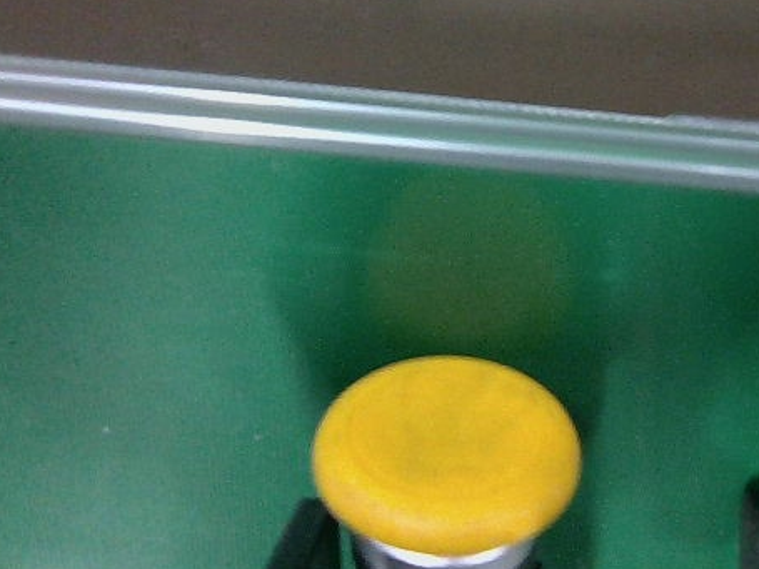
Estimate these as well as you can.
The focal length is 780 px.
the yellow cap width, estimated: 4.0 centimetres.
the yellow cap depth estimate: 11.4 centimetres.
